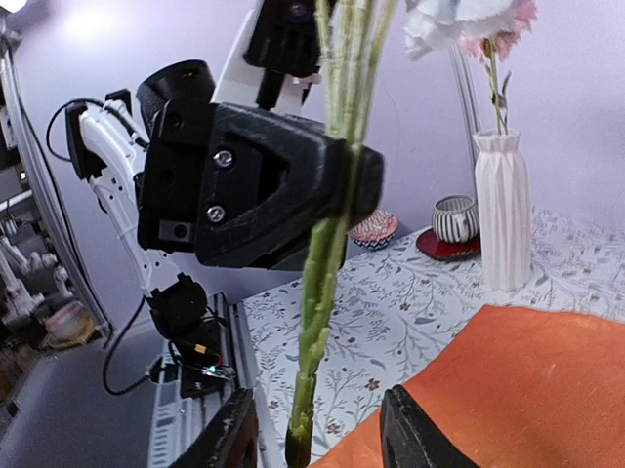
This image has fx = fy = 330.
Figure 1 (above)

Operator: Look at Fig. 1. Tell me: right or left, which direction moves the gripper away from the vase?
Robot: Left
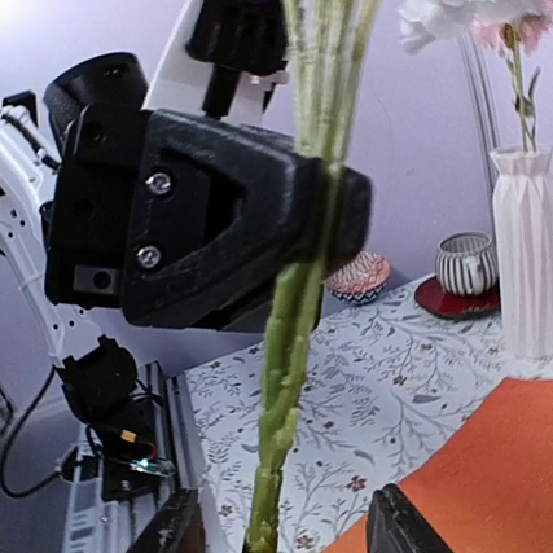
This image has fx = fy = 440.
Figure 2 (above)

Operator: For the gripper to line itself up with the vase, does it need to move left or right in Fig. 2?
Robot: Right
